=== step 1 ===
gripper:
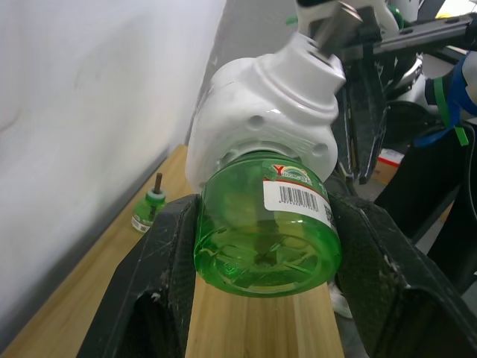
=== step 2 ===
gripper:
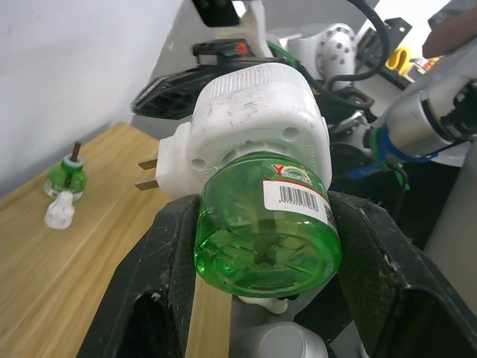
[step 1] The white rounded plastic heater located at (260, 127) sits 0.094 m from the camera.
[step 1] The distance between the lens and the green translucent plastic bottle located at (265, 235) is 0.075 m.
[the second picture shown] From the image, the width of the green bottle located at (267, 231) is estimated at 0.039 m.
